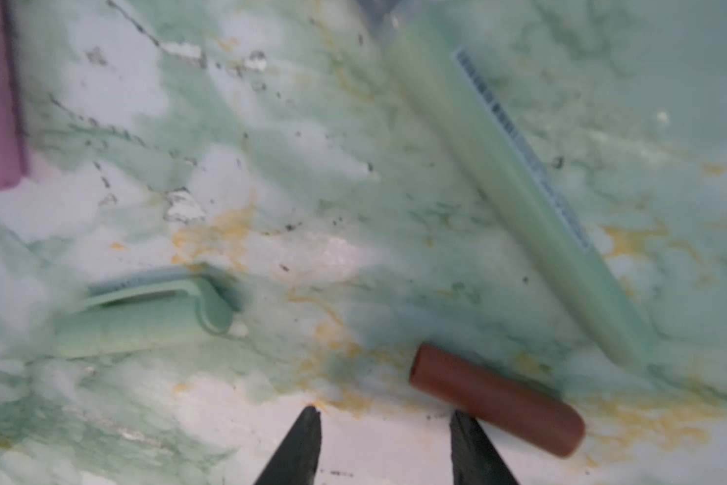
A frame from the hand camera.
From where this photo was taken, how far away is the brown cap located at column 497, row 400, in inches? 3.3
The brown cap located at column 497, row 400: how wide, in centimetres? 1.2
